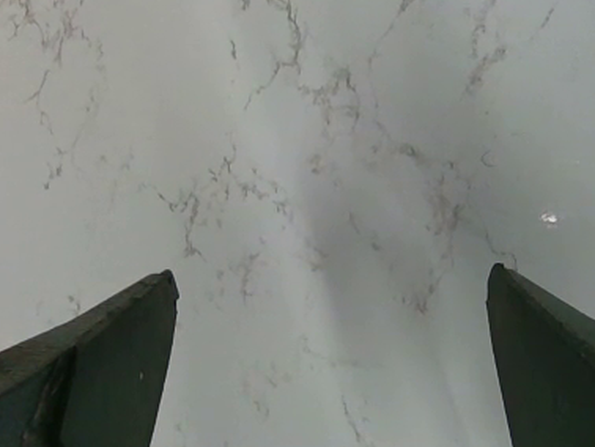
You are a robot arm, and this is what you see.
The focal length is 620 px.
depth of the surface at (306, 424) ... 8.6 in
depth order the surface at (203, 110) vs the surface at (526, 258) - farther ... the surface at (203, 110)
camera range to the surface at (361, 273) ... 8.1 in
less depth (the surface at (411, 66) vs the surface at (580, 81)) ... the surface at (580, 81)
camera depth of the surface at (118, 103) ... 10.1 in
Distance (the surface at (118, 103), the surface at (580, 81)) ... 7.0 in
